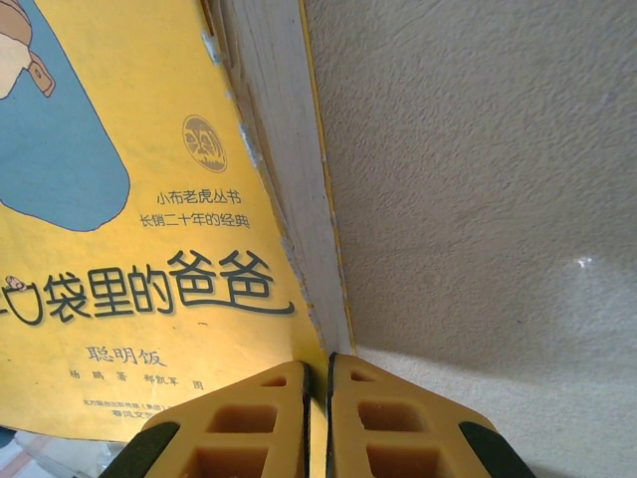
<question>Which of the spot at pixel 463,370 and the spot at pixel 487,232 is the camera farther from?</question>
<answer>the spot at pixel 463,370</answer>
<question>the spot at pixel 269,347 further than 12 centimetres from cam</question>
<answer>no</answer>
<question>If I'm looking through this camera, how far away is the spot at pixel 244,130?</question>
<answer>6.1 centimetres</answer>
